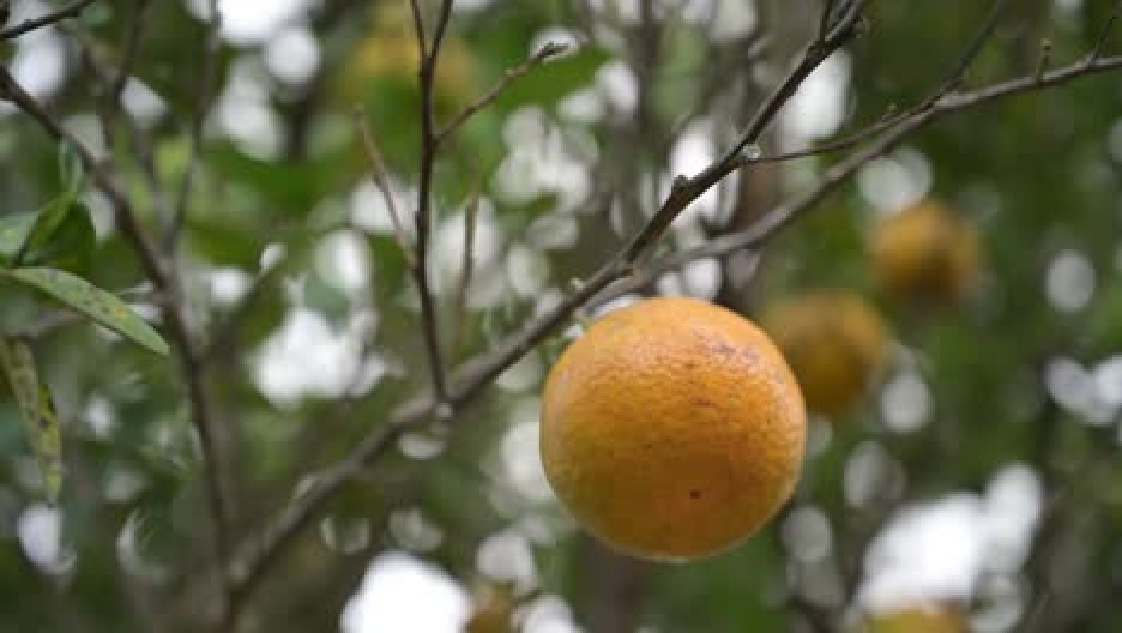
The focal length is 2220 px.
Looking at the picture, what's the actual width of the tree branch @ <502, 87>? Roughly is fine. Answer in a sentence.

It measures about 3 mm.

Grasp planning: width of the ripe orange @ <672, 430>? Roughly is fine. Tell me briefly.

Close to 72 mm.

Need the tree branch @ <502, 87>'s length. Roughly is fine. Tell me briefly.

About 43 mm, I think.

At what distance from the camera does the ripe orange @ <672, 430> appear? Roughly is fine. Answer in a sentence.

It's 601 mm away.

